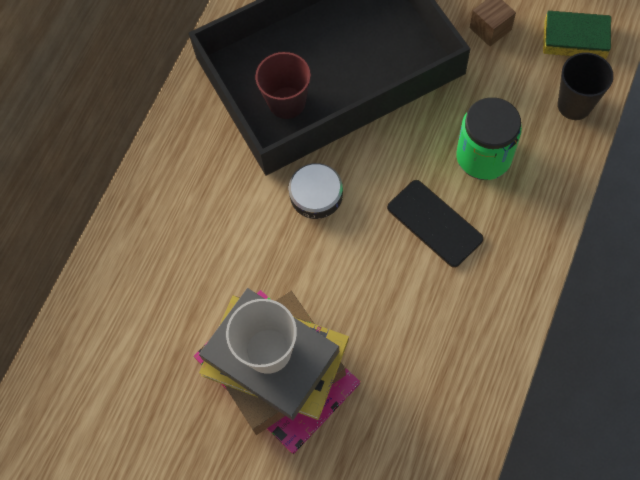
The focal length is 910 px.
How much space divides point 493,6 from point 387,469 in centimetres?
77.3

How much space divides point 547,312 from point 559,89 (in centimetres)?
36.2

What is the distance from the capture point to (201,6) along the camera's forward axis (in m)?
2.163

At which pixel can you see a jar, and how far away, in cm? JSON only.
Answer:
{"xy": [488, 138], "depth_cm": 135.0}

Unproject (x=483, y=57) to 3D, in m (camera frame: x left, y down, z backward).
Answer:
(-0.276, -0.308, -1.539)

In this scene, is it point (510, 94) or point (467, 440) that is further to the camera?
point (510, 94)

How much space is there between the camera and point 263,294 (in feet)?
4.533

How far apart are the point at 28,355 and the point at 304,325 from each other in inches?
17.36

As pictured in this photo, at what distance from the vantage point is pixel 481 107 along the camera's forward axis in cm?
137.0

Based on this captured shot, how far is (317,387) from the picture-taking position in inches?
49.55

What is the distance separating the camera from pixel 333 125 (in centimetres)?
144.5

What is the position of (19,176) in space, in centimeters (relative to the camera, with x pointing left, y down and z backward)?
(54.6, -11.5, -165.3)

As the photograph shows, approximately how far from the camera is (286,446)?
129.6cm

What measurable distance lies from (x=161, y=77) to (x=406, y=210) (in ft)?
2.912

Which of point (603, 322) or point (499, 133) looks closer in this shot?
point (499, 133)

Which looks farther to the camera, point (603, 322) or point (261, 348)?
point (603, 322)

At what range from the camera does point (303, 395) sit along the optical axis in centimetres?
122.4

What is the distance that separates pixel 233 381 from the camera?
1267mm
